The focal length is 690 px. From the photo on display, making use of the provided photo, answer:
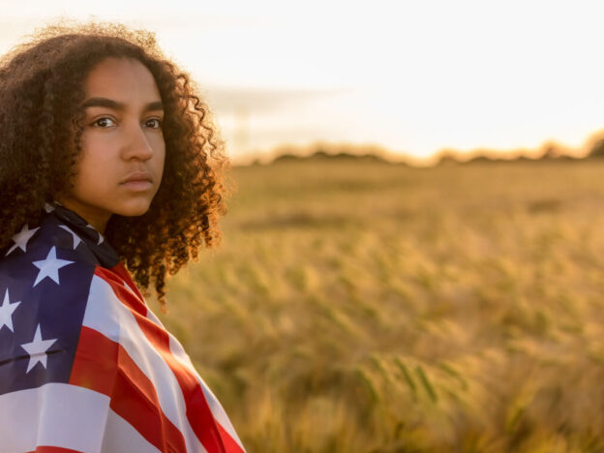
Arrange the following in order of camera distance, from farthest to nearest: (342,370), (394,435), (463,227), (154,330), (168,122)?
(463,227) > (342,370) > (394,435) > (168,122) > (154,330)

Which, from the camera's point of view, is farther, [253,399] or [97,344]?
[253,399]

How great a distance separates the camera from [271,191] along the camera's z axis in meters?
24.0

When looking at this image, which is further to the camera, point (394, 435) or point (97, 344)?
point (394, 435)

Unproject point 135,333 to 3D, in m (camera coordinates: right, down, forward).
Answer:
(-0.37, 0.24, 1.52)

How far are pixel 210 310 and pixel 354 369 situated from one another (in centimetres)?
129

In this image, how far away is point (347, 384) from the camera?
3.40 m

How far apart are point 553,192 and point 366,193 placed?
6002 mm

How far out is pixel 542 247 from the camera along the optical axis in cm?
742

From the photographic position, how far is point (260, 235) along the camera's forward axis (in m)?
10.5

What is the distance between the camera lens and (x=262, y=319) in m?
3.98

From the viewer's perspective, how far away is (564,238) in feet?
26.3

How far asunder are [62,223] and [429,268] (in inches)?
176

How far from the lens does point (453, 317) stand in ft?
15.0

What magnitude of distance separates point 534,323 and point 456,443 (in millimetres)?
1819

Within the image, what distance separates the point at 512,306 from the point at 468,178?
68.7 feet

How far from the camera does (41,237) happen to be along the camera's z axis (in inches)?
62.7

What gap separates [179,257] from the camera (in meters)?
2.37

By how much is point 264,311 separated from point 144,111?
291cm

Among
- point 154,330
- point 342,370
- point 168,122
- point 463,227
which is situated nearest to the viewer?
point 154,330

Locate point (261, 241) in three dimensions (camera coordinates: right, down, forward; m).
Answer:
(-0.53, 0.20, 9.12)

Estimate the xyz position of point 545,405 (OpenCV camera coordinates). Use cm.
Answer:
(106, 78, 308)

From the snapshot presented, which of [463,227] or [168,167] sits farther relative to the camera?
[463,227]
